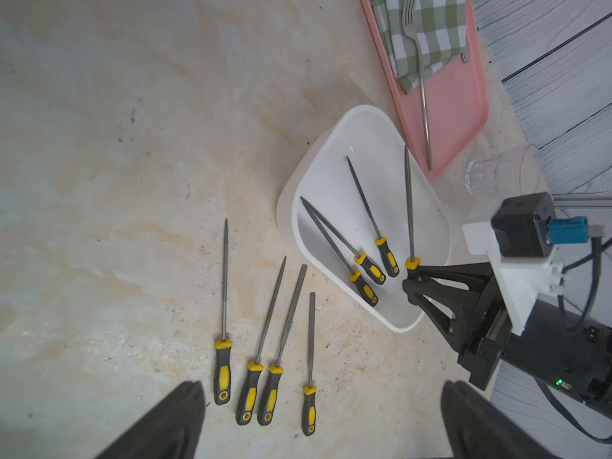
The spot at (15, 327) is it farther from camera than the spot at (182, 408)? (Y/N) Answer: Y
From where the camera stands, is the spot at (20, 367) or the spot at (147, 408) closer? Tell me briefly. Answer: The spot at (20, 367), I think.
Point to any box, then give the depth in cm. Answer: (336, 131), 24 centimeters
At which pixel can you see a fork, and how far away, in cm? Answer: (422, 98), 37 centimeters
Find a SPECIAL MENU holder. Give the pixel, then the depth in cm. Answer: The camera can't see the SPECIAL MENU holder from here.
